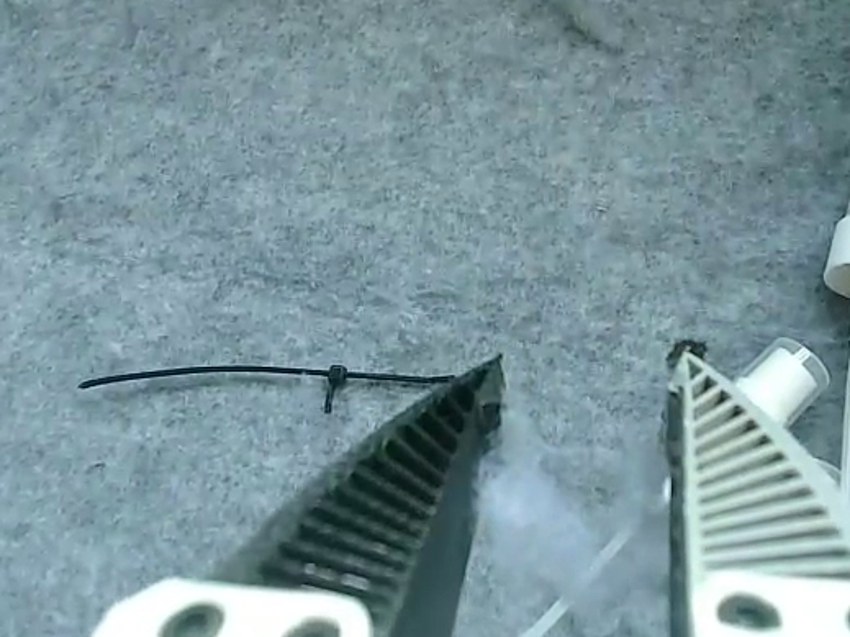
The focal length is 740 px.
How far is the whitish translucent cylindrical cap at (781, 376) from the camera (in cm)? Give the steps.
True size ≈ 1.8 cm
Edge pixels: (759, 355), (810, 404)
Apparent size = √((810 - 759)² + (404 - 355)²) = 71 px
Distance from the camera = focal length × true size / apparent size = 740 × 1.8 / 71 = 18.8 cm
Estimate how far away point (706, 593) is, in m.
0.076
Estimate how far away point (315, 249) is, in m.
0.231
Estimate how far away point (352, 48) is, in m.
0.257
